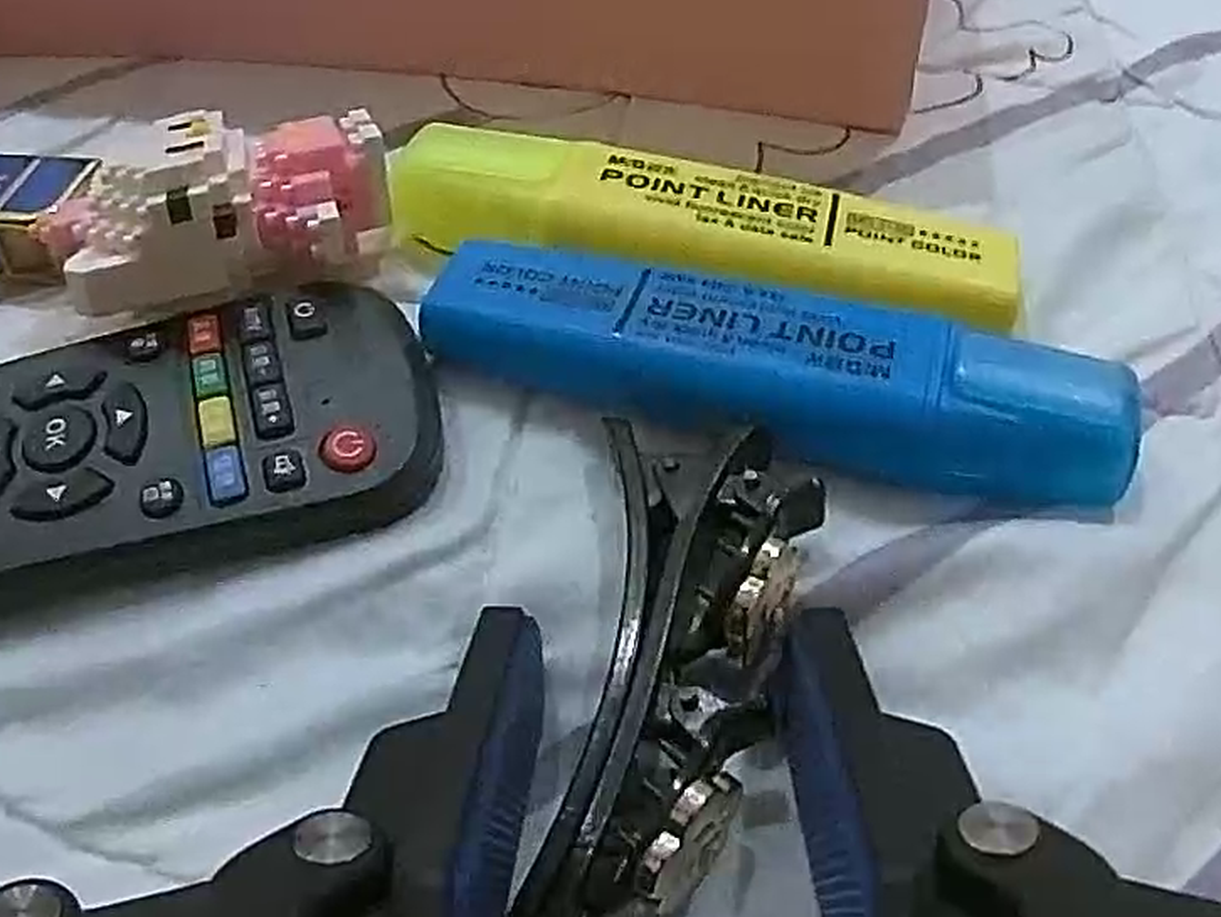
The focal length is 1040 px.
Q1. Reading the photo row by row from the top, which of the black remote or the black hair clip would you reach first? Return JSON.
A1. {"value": "the black remote"}

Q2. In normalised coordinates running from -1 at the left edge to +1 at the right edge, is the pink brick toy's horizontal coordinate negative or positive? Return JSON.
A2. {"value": "negative"}

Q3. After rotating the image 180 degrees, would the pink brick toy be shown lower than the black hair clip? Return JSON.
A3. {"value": "yes"}

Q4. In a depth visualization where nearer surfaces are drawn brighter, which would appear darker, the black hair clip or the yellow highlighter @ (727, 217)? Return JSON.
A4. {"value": "the yellow highlighter"}

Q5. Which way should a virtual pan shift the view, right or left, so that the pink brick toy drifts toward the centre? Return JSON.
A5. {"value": "left"}

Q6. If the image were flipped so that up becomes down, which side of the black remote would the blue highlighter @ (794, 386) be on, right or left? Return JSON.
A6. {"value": "right"}

